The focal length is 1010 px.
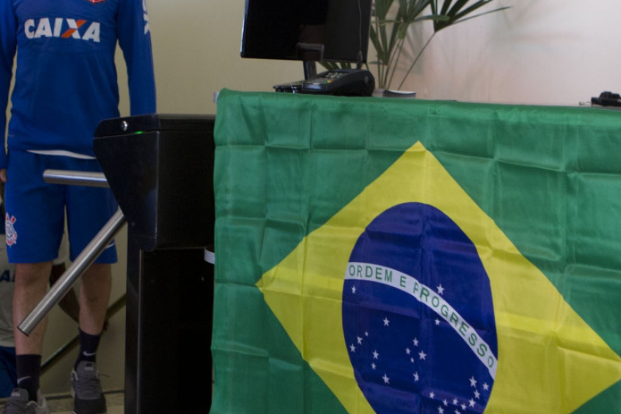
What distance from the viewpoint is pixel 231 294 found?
1826 millimetres

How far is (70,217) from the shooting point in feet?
10.2

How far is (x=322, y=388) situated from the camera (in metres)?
1.68

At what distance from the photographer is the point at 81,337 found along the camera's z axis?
327 cm

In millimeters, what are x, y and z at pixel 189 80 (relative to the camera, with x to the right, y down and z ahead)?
(-542, -566, 4512)

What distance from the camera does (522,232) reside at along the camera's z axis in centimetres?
138

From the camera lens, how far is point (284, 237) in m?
1.74

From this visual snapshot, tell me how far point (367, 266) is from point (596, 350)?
409 mm

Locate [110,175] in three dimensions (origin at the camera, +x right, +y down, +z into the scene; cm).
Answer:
(-42, -7, 212)

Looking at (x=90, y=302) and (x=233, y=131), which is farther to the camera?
(x=90, y=302)

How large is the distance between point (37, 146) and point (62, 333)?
1977mm

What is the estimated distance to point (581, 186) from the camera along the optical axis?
132 cm

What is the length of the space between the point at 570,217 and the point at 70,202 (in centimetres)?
209

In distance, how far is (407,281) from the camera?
60.1 inches

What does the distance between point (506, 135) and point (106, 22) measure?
2.03 metres

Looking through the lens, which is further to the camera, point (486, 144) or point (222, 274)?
point (222, 274)

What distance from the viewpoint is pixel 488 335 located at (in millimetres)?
1420

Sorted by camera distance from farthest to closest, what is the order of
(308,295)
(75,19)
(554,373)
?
(75,19) → (308,295) → (554,373)

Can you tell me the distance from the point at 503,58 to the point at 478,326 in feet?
8.27

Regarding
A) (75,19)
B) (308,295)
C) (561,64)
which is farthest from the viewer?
(561,64)

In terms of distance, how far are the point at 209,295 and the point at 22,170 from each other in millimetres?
1127

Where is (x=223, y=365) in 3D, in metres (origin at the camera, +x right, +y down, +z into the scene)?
(-0.16, 0.29, 1.84)

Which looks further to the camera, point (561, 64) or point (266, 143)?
point (561, 64)
